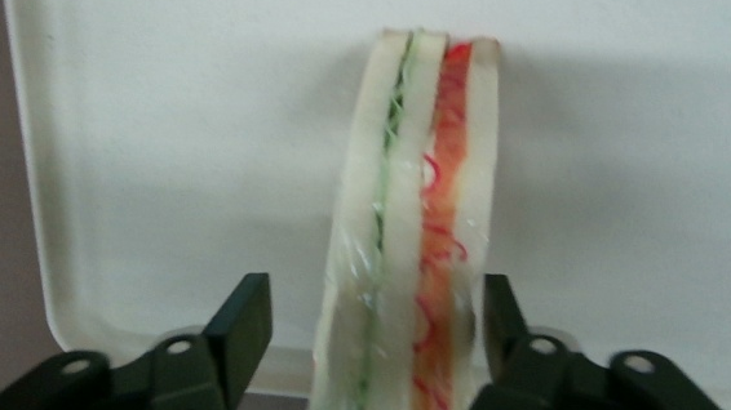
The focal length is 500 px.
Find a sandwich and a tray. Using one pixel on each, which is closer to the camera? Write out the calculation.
Sandwich: pixel (413, 243), depth ≈ 14.7 cm
Tray: pixel (195, 74), depth ≈ 20.7 cm
Compare the depths: 14.7 < 20.7
Answer: sandwich
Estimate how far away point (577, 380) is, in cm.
10.6
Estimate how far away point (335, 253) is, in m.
0.150
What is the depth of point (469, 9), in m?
0.200
